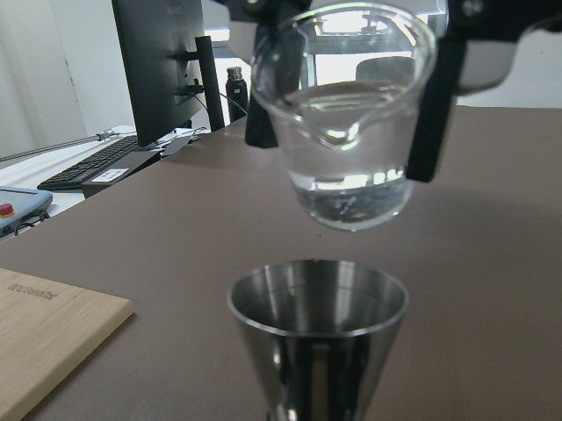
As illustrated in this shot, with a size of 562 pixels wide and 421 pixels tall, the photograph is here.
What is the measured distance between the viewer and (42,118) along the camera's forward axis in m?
2.267

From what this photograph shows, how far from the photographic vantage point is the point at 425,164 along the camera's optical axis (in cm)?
11.5

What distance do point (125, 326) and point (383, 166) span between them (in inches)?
14.78

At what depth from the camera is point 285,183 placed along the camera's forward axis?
0.729 metres

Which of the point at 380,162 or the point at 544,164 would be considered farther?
the point at 544,164

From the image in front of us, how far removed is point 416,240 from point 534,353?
7.91 inches

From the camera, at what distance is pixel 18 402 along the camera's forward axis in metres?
0.320

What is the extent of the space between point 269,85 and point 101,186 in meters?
0.865

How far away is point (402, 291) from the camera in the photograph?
0.203 meters

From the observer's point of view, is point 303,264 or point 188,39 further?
point 188,39

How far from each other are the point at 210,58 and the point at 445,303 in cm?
87.9

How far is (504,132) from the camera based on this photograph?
908mm

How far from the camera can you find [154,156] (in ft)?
3.509

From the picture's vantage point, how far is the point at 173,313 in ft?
1.406

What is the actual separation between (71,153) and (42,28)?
1134 millimetres

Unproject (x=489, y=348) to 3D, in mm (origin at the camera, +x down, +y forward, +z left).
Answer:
(119, 356, -182)

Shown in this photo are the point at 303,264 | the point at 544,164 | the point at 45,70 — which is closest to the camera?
the point at 303,264

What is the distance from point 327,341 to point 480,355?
0.763 ft

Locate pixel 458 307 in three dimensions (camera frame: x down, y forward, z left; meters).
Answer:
(0.094, 0.406, -0.176)

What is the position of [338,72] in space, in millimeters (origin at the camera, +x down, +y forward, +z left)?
(-41, 118, -16)

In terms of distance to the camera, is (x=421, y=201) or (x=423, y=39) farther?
(x=421, y=201)

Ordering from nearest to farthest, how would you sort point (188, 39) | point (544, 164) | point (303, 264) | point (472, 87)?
point (472, 87), point (303, 264), point (544, 164), point (188, 39)

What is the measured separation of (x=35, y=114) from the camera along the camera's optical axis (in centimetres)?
226.2
